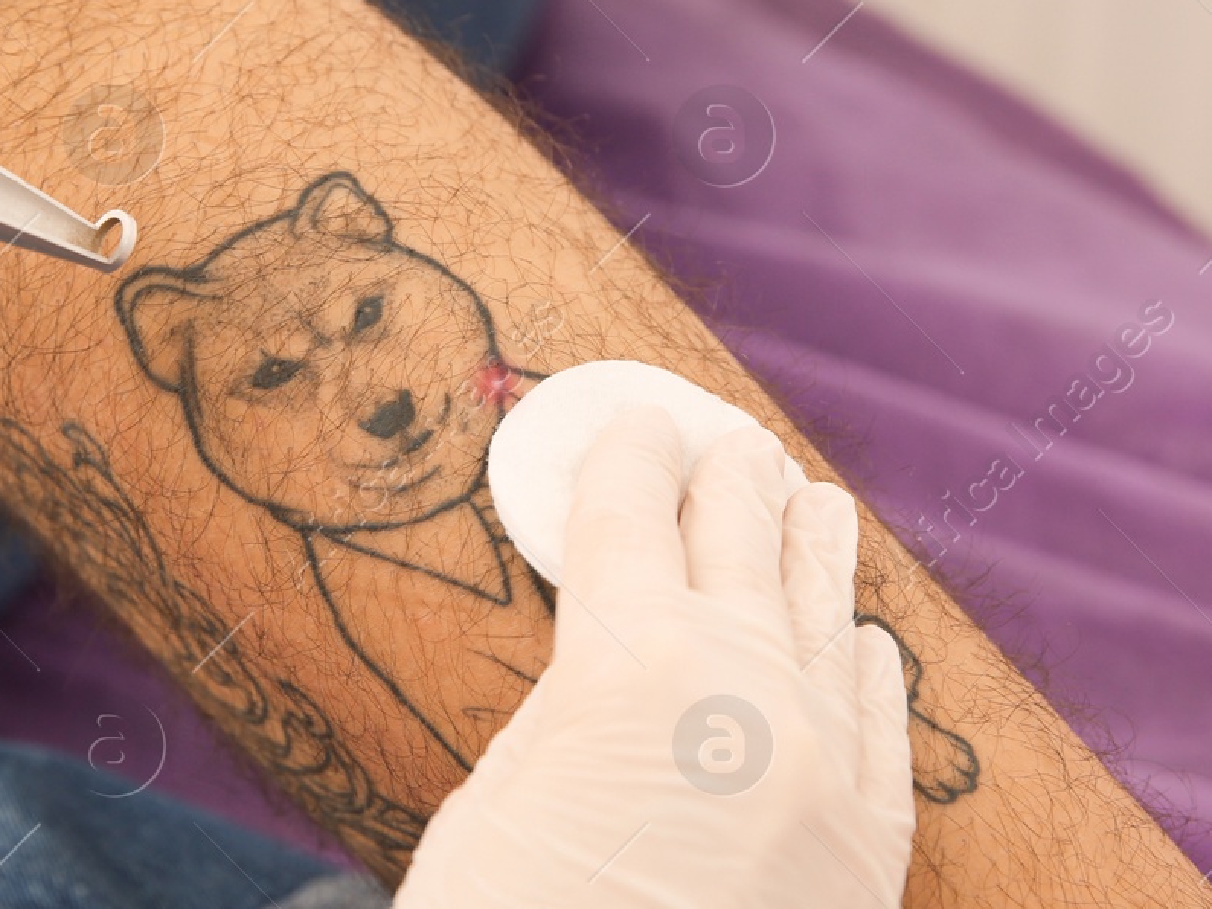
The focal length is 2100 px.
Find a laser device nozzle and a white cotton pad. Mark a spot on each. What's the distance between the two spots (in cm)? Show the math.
Laser device nozzle: at (5, 194), depth ≈ 37.8 cm
White cotton pad: at (569, 436), depth ≈ 42.3 cm
Gap across the image ≈ 11.4 cm
Depth gap = 42.3 - 37.8 = 4.5 cm
Distance = sqrt(gap across the image^2 + depth gap^2) = sqrt(11.4^2 + 4.5^2) = 12.3 cm
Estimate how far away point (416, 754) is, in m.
0.435
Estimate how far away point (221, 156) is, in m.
0.443
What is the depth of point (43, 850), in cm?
49.2
